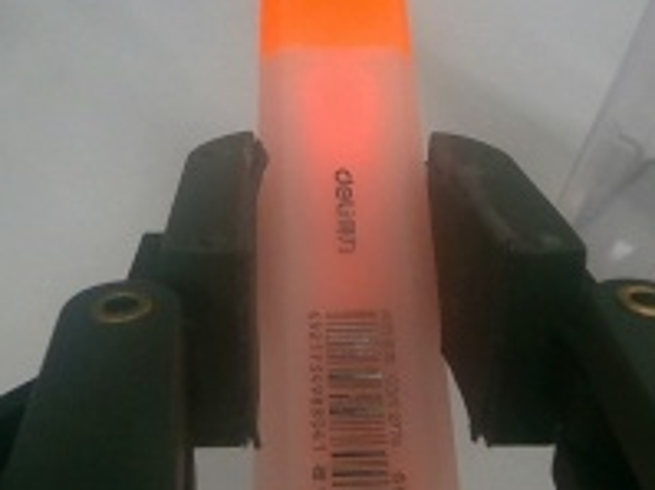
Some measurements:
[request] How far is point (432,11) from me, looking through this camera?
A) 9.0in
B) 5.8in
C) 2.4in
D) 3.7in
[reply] A
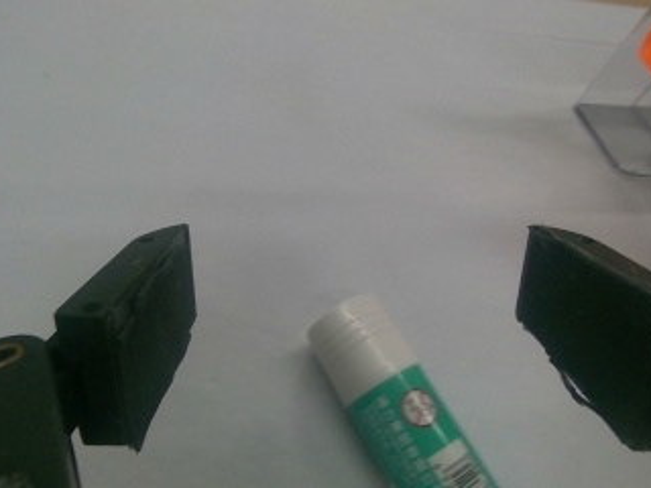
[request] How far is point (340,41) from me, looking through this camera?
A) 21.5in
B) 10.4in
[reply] B
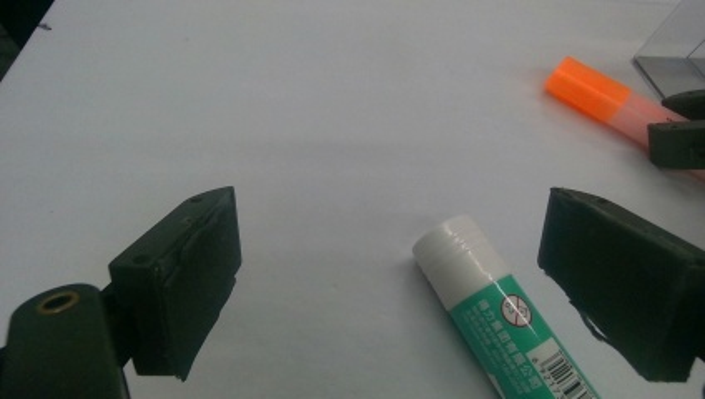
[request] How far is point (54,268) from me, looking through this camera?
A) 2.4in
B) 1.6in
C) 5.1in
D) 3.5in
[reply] C
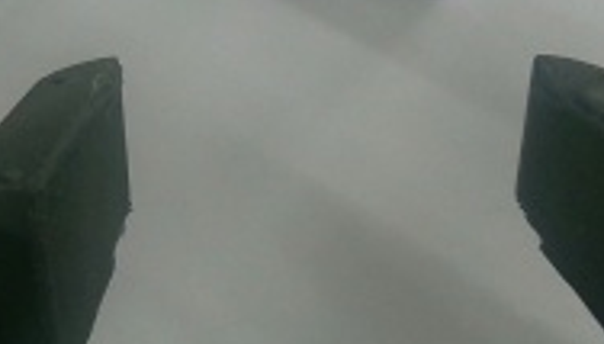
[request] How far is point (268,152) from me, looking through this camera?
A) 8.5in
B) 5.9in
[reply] B
